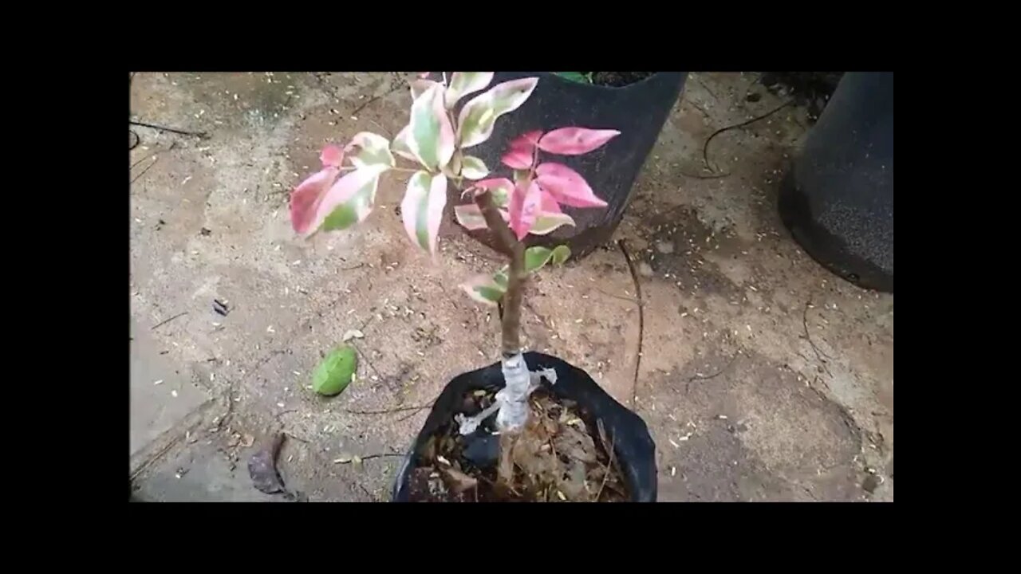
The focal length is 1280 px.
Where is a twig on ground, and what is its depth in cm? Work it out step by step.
Pixel: (639, 320)
Edge pixels: (620, 239), (635, 409)
Size in pixels = sqrt((635 - 620)^2 + (409 - 239)^2) = 171 px
Actual size: about 12.5 cm
Depth = focal length * actual size / size in pixels = 1280 * 12.5 / 171 = 93.6 cm
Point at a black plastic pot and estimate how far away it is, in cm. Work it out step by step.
Pixel: (564, 389)
Edge pixels: (433, 410), (652, 436)
Size in pixels = sqrt((652 - 433)^2 + (436 - 410)^2) = 221 px
Actual size: about 12.3 cm
Depth = focal length * actual size / size in pixels = 1280 * 12.3 / 221 = 71.2 cm
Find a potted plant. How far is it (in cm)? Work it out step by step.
Pixel: (517, 391)
Edge pixels: (425, 79), (553, 498)
Size in pixels = sqrt((553 - 425)^2 + (498 - 79)^2) = 438 px
Actual size: about 22.9 cm
Depth = focal length * actual size / size in pixels = 1280 * 22.9 / 438 = 66.9 cm
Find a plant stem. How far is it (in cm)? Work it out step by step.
Pixel: (511, 273)
Edge pixels: (487, 190), (520, 351)
Size in pixels = sqrt((520 - 487)^2 + (351 - 190)^2) = 164 px
Actual size: about 8.0 cm
Depth = focal length * actual size / size in pixels = 1280 * 8.0 / 164 = 62.4 cm
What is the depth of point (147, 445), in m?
0.853
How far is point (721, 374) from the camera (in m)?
0.916
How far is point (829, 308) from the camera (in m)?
0.963
